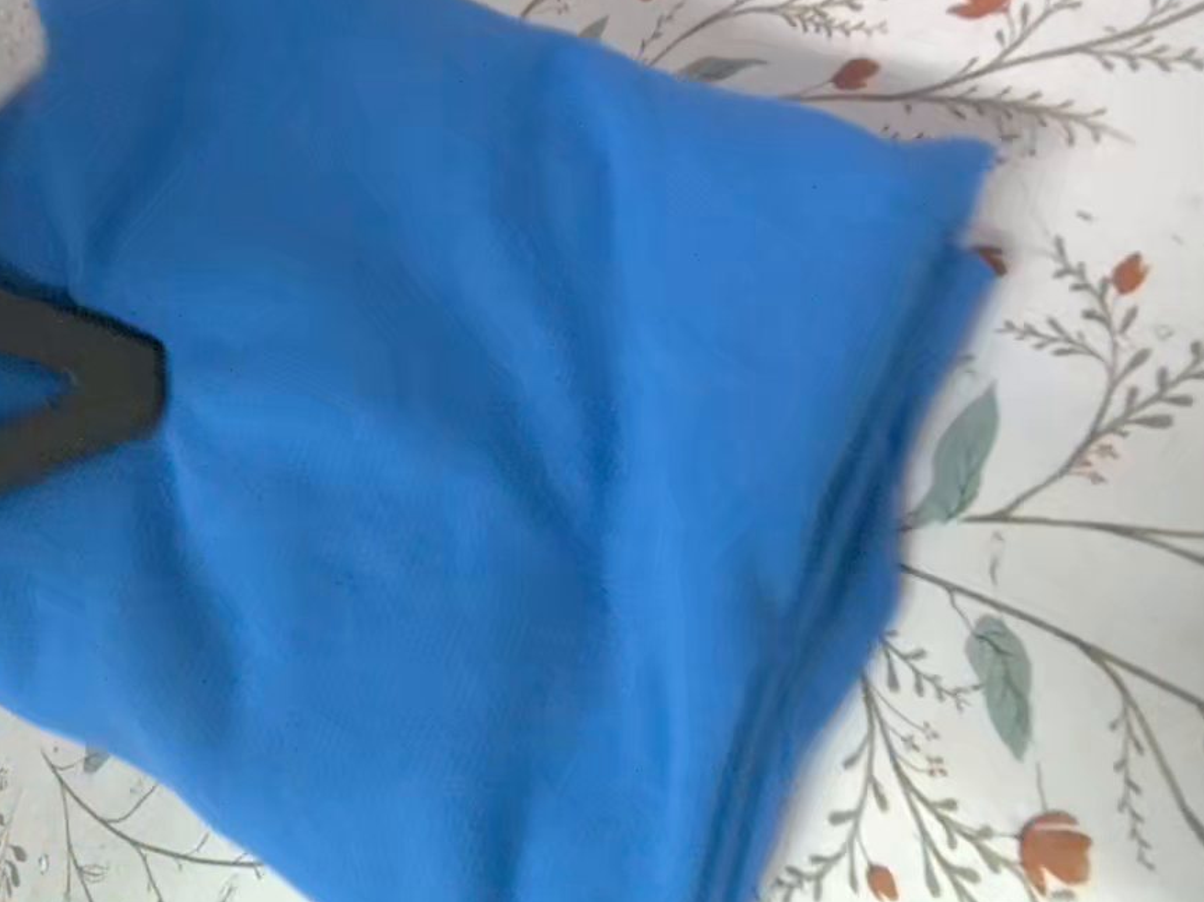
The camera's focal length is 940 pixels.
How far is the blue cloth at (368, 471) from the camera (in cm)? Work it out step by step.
Real span: about 16.4 cm
Edge pixels: (205, 817), (574, 37)
Span in the image = sqrt((574 - 205)^2 + (817 - 37)^2) = 863 px
Distance from the camera = focal length * real span / span in the image = 940 * 16.4 / 863 = 17.9 cm
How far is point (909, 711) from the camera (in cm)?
17.3
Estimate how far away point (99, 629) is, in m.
0.18
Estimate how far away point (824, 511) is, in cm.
17.3
